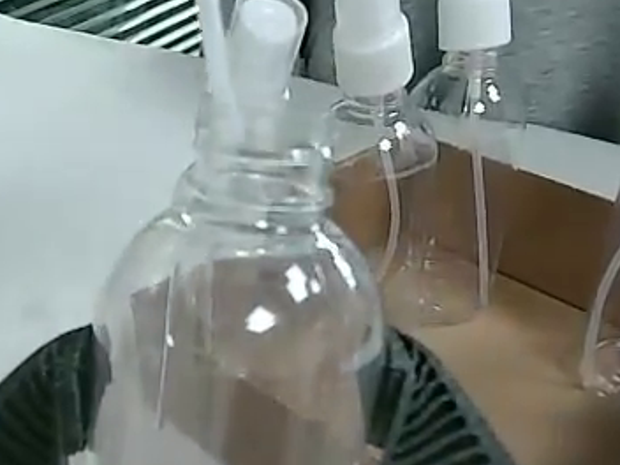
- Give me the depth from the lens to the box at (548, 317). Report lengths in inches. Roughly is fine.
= 13
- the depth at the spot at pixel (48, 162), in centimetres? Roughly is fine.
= 45
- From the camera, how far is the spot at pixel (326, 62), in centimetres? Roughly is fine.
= 52
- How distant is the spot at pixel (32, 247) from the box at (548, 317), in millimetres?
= 236
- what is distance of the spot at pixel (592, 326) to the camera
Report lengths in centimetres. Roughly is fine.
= 29
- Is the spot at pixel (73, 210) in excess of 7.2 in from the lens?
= yes
